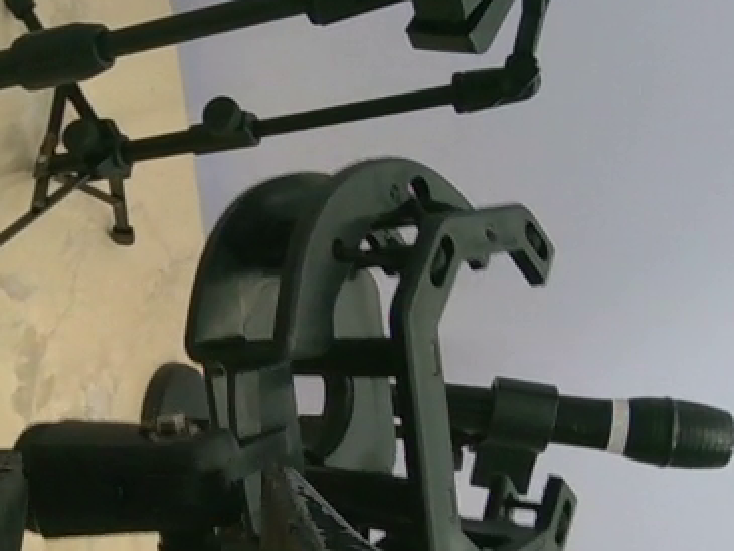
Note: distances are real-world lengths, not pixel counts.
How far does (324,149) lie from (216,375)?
0.623 metres

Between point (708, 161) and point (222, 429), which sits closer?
point (222, 429)

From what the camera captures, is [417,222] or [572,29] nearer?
[417,222]

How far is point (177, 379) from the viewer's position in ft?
2.248

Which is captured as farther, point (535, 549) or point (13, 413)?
point (13, 413)

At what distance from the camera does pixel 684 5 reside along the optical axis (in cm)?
69.5

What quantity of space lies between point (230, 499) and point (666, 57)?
2.094 ft

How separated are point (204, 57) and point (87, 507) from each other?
2.261ft

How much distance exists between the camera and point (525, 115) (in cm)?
73.1

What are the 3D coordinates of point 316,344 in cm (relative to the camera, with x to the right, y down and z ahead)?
(-1.0, 1.3, 16.8)

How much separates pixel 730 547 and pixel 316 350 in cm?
67.9

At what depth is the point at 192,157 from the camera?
0.770 meters

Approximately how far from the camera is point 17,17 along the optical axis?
52.5 cm

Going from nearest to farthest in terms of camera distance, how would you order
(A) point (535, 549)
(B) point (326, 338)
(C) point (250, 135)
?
(B) point (326, 338) → (A) point (535, 549) → (C) point (250, 135)

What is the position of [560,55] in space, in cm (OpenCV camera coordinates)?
(14.2, -16.7, 71.8)

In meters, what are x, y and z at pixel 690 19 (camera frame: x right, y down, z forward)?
(0.227, -0.183, 0.695)

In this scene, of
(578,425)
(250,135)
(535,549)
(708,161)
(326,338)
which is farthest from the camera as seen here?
(708,161)

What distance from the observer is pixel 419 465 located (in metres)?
0.161

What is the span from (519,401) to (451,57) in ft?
0.972

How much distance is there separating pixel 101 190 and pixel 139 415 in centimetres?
17.4

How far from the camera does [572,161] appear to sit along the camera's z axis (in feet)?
2.389

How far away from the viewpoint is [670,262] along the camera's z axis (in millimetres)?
723

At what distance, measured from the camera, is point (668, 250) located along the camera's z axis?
2.368 feet
